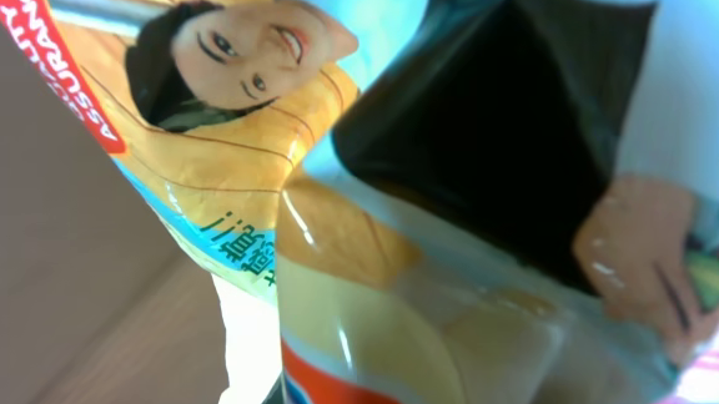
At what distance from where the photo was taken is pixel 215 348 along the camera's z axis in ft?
1.024

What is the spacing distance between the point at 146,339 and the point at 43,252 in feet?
0.375

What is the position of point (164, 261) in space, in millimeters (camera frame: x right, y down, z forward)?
(-165, 50, 339)

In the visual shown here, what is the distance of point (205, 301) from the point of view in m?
0.329

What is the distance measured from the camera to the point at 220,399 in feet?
0.961

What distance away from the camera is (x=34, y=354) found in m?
0.304

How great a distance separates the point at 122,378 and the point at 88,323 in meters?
0.053

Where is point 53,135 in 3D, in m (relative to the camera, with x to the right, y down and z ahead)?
(-0.167, -0.036, 0.216)

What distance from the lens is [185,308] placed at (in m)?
0.331

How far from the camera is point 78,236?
26.7cm

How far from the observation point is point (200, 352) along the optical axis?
31.4 centimetres

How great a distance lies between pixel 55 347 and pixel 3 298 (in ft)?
0.260

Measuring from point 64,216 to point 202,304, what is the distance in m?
0.123

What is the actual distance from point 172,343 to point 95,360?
0.253ft

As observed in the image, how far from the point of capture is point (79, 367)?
0.339 meters

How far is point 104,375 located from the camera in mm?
330

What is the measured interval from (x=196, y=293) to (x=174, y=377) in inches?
2.56

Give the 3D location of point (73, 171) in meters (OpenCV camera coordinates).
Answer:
(-0.170, -0.018, 0.236)
